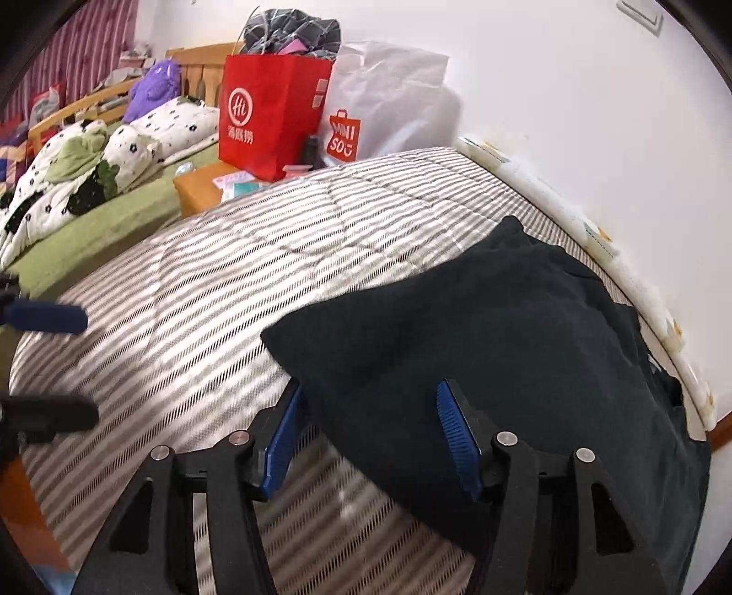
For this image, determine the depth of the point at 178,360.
Maybe 11.8 centimeters.

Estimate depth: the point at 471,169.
39.9 centimeters, roughly.

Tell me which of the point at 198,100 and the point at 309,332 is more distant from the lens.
The point at 198,100 is farther.

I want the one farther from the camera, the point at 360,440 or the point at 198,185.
The point at 198,185 lies farther out.

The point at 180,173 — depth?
Depth: 57.1 centimeters.

